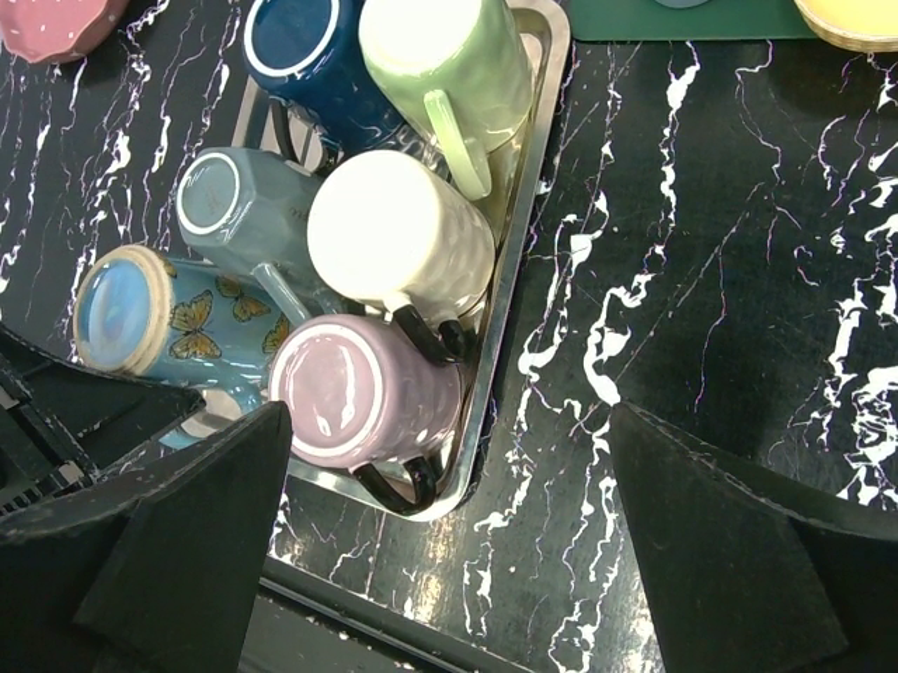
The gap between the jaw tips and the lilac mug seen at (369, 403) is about 138 mm.
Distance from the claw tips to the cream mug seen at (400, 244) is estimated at 154 mm.
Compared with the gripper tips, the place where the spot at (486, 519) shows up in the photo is lower.
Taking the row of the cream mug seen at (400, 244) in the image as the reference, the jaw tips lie below it.
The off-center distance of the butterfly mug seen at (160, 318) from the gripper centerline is 161 mm to the left.
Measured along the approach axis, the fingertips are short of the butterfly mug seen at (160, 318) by 125 mm.
